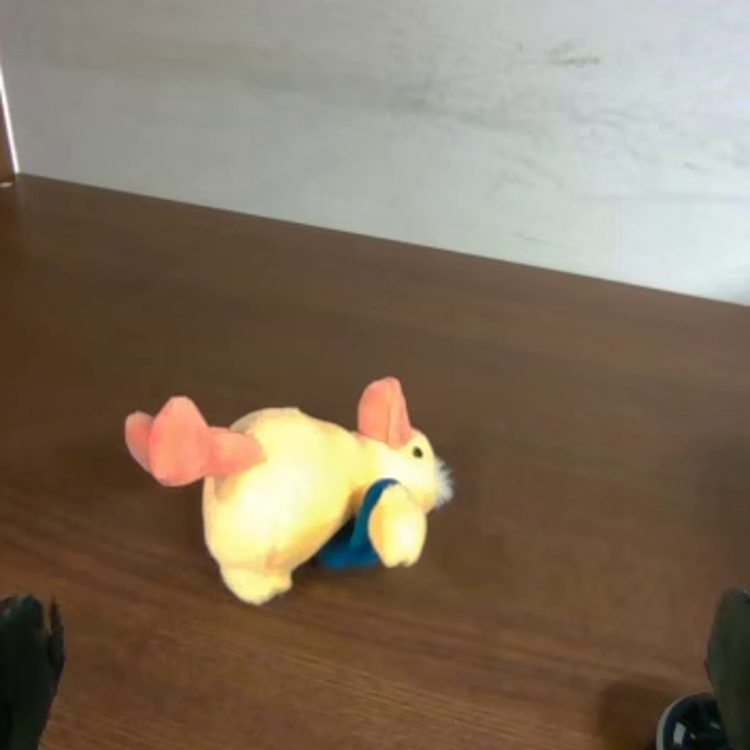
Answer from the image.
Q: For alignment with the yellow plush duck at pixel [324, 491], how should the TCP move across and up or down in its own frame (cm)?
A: Left 2.7 cm, down 9.0 cm
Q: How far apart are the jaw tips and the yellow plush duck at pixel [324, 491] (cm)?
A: Approx. 18.6 cm
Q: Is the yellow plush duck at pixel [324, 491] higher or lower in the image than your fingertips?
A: Higher
